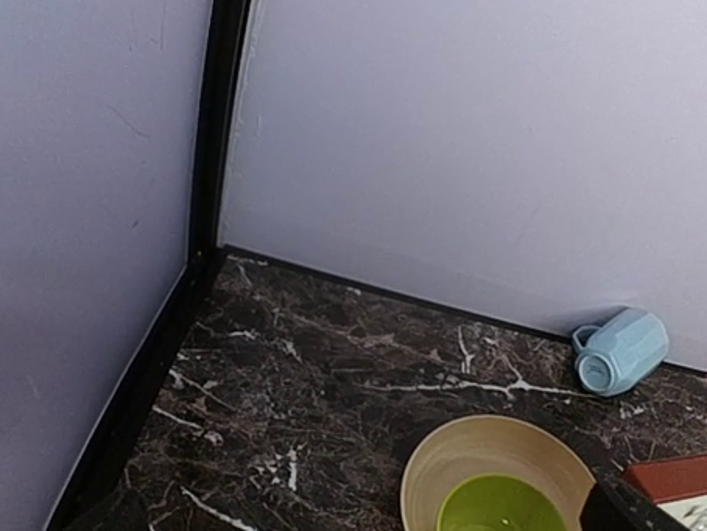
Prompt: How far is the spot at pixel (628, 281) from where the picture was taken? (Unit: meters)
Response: 0.597 m

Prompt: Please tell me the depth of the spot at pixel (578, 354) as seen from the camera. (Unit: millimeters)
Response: 614 mm

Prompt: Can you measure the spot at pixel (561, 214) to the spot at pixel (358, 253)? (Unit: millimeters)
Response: 236 mm

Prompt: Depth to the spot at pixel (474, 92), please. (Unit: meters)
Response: 0.495 m

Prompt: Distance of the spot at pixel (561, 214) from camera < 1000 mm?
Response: yes

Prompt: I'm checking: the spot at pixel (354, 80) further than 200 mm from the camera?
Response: yes

